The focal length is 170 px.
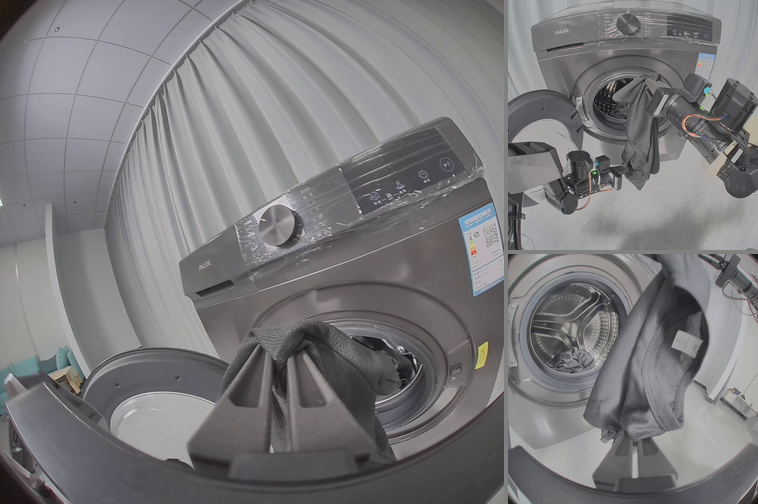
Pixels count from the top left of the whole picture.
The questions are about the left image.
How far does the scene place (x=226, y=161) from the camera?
92.3cm

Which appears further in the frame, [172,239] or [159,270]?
[159,270]

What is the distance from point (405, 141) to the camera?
0.447 feet

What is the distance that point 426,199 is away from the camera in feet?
0.429

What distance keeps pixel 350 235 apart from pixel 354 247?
0.018m

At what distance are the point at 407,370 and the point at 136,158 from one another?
2.876m

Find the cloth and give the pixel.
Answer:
(328, 367)

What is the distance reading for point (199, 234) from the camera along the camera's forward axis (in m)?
1.175

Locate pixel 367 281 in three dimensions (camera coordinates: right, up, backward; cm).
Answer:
(15.2, -4.1, -19.4)

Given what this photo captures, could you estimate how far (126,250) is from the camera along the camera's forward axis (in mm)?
2441

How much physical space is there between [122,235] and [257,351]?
3.260 m

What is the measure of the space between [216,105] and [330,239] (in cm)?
129.9

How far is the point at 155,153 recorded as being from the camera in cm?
146.4

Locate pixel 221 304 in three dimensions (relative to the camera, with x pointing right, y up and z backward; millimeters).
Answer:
(-65, -108, -351)

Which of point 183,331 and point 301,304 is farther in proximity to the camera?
point 183,331

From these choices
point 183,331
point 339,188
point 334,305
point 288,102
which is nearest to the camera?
point 339,188

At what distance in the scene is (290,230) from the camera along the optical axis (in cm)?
22.3

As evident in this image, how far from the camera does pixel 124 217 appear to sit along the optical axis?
2323 mm
